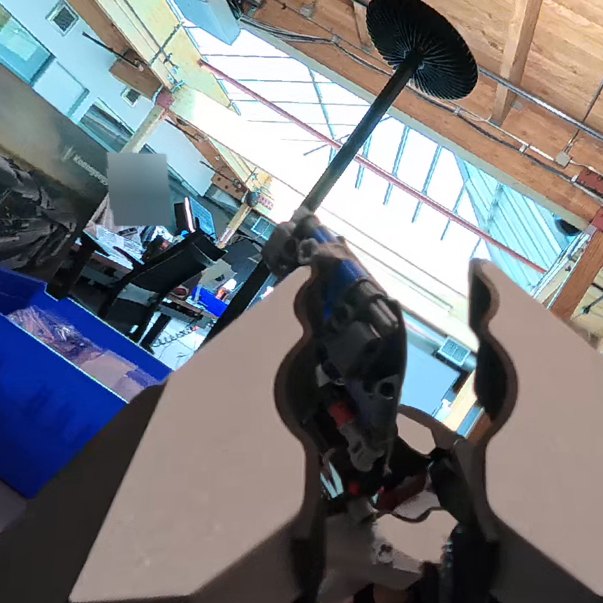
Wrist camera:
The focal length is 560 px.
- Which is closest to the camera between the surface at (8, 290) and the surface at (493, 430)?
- It's the surface at (493, 430).
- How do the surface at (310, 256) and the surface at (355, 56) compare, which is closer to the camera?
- The surface at (310, 256) is closer to the camera.
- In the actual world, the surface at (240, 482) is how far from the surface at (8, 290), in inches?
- 25.6in
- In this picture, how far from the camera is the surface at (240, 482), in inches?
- Approximately 3.0in.
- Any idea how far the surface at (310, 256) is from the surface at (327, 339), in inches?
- I'd say 1.0in.
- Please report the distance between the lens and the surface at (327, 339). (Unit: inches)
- Around 6.4in.
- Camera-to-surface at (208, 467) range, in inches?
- 3.2in, roughly.
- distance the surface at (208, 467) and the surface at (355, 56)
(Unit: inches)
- Just about 201.8in.
